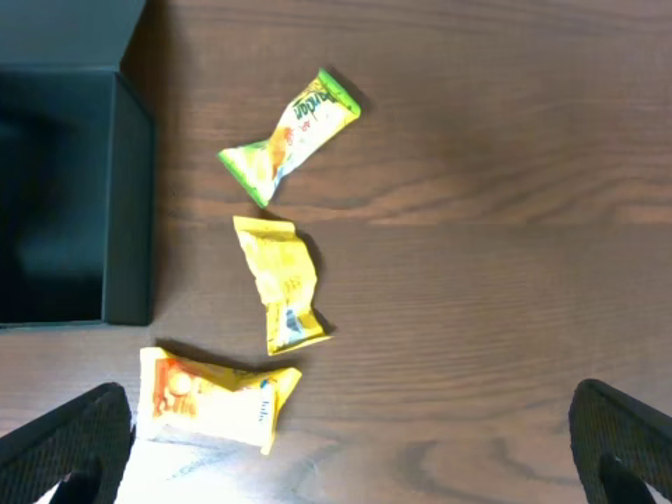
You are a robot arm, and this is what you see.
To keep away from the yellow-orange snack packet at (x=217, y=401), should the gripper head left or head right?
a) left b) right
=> b
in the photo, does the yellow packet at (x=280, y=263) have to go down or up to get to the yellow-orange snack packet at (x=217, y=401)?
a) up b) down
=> b
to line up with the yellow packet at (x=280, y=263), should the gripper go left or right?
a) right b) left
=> b
